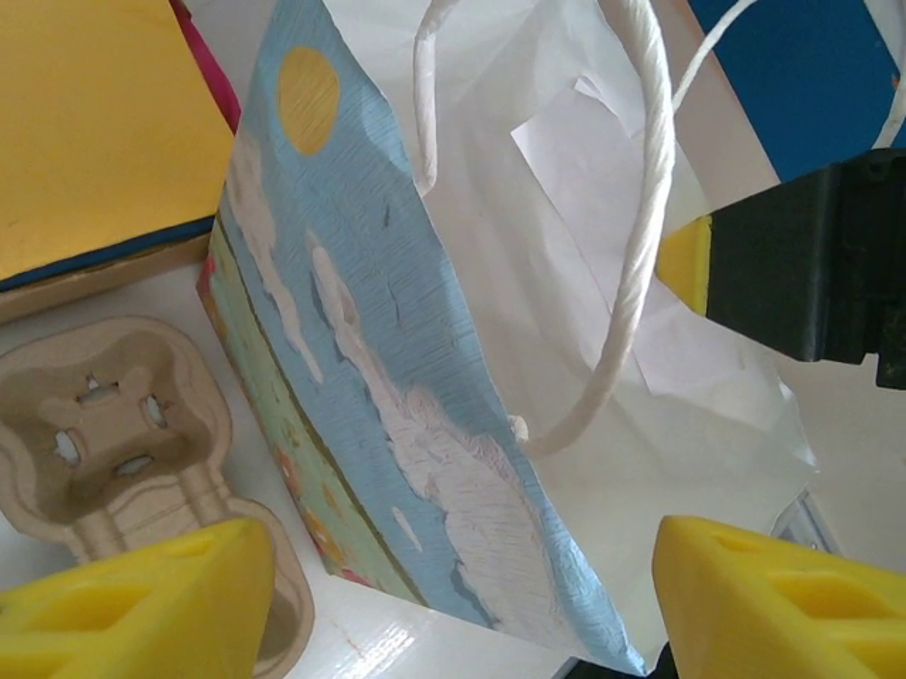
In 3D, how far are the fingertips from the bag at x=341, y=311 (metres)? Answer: 0.105
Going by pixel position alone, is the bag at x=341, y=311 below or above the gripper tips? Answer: above
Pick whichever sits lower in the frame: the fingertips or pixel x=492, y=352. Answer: the fingertips
